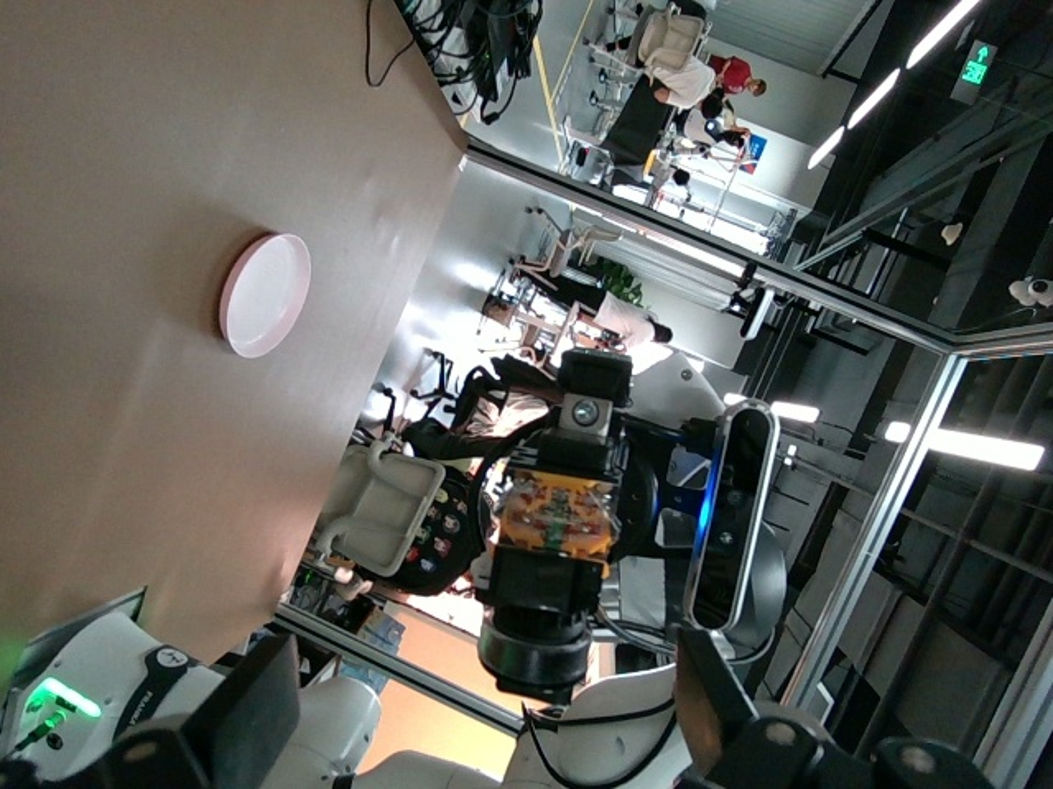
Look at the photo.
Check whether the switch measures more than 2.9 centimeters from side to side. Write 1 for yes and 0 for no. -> 1
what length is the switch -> I'd guess 5.9 centimeters.
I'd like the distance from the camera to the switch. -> 32.8 centimeters from the camera.
